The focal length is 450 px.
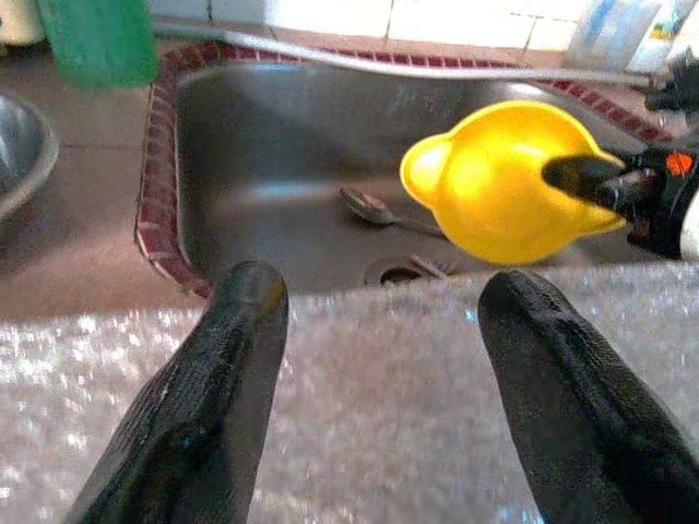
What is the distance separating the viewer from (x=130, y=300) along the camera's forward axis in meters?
0.153

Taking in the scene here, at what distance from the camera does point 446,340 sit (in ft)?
0.452

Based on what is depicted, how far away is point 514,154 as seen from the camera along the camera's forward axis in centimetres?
30.0

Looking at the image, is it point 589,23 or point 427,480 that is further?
point 589,23

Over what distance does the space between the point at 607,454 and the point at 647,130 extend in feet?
1.482

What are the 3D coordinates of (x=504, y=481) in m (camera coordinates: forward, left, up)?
(0.109, -0.038, -0.054)

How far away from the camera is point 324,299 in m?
0.143

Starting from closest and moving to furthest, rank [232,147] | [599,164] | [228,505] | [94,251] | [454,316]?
1. [228,505]
2. [454,316]
3. [94,251]
4. [599,164]
5. [232,147]

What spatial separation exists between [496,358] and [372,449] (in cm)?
3.9

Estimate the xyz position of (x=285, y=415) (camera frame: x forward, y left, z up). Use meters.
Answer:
(0.114, 0.017, -0.039)

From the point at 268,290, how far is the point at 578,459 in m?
0.060

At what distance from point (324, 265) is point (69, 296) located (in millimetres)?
289

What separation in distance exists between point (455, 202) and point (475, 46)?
32.1 centimetres

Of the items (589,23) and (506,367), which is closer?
(506,367)

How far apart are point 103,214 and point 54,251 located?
2.8cm

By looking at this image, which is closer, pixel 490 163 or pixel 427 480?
pixel 427 480

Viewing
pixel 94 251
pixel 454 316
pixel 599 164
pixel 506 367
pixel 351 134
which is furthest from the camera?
pixel 351 134

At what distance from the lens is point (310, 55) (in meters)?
0.408

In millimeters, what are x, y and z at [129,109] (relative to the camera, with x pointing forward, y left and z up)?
(269, 138, 95)

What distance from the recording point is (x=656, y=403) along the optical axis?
0.062m

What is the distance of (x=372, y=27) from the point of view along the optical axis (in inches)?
19.42

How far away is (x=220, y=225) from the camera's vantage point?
0.418 meters

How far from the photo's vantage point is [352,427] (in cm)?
11.4
